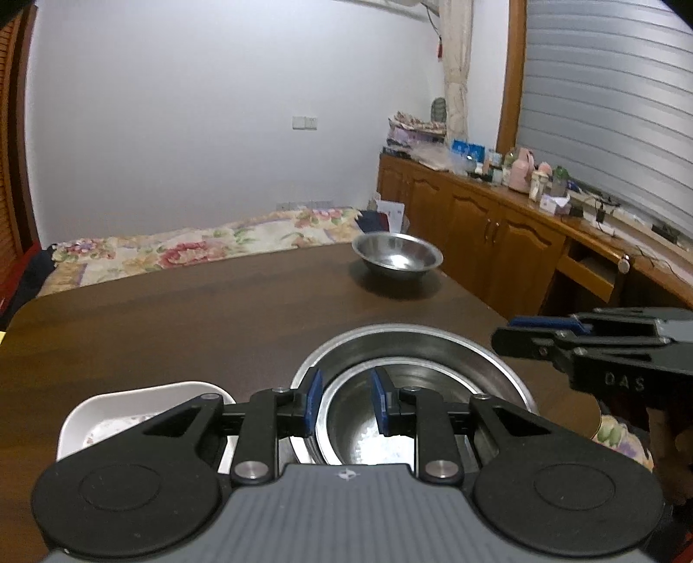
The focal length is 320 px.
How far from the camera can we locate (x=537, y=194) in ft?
4.267

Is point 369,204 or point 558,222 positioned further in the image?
point 369,204

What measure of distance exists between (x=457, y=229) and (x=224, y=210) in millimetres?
1416

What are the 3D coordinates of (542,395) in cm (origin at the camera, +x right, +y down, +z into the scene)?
(19.5, 9.4, 27.8)

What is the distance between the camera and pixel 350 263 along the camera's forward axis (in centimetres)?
48.4

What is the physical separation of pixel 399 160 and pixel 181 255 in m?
1.499

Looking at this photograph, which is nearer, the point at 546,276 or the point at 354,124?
the point at 546,276

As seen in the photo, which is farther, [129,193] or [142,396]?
[129,193]

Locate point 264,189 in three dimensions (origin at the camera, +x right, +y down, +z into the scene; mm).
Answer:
(-559, -735, 1956)

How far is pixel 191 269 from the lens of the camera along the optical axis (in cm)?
42.9

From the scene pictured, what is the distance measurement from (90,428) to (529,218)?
146.3 cm

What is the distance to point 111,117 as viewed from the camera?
125.9 cm

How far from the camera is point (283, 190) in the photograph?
2.013m

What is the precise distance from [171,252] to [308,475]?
1205 millimetres

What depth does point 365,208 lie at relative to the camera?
7.603ft

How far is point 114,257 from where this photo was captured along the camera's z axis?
962 millimetres

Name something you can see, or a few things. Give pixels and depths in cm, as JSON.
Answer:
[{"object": "white dish", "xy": [130, 399], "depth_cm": 20.0}, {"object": "bench", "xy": [195, 312], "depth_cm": 34.3}, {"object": "steel plate", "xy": [433, 342], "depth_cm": 22.5}]

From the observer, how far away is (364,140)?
204.0 cm
